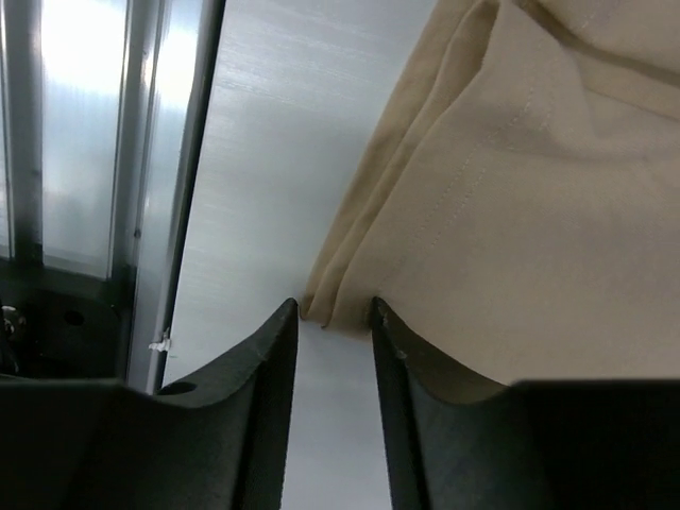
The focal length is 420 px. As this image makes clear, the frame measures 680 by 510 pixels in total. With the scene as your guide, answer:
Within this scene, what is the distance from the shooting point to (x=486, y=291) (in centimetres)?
14.6

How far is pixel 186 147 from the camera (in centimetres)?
12.3

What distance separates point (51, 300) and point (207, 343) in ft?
0.175

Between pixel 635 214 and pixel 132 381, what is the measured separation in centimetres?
19.1

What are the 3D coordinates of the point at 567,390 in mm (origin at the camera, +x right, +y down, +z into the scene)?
(19, 11, 34)

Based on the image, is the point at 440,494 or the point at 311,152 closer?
the point at 440,494

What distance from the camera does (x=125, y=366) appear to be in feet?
0.508

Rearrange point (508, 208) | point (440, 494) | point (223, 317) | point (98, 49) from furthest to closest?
point (223, 317), point (508, 208), point (98, 49), point (440, 494)

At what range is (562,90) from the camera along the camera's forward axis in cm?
11.1

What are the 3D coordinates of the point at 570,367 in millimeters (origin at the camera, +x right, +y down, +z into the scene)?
(91, 44, 161)

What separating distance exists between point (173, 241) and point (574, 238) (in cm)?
13.2

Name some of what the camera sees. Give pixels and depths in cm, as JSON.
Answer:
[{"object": "shirt", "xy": [531, 213], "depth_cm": 13.1}]

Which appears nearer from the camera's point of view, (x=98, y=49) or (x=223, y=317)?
(x=98, y=49)

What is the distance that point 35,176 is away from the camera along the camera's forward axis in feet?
0.407

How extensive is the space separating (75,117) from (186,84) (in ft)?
0.110

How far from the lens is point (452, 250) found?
0.451 feet

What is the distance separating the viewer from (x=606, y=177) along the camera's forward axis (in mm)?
126

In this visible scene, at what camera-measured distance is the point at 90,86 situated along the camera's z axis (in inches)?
4.48
